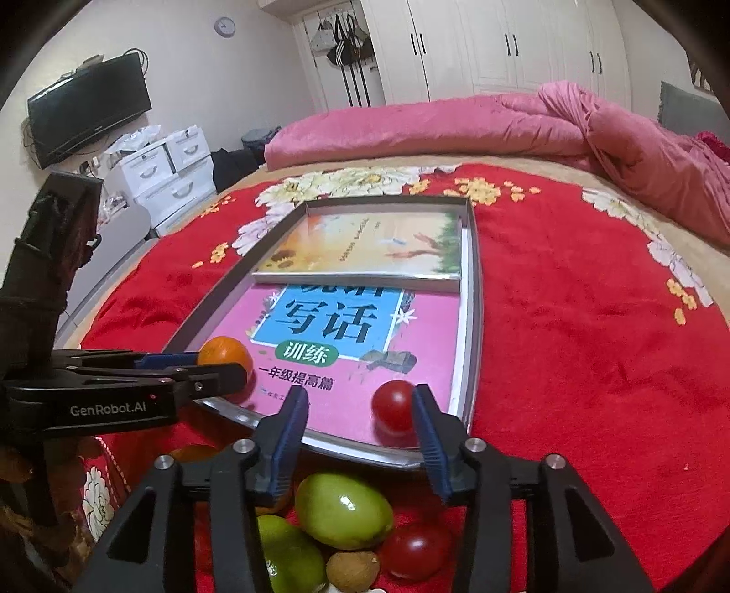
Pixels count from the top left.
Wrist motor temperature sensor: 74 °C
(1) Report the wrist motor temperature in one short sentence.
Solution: The wrist motor temperature is 74 °C.
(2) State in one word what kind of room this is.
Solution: Bedroom
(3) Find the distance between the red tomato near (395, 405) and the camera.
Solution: Roughly 12.9 cm.
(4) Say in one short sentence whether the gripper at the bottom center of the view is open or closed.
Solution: The gripper is open.
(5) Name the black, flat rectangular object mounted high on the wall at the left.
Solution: A television
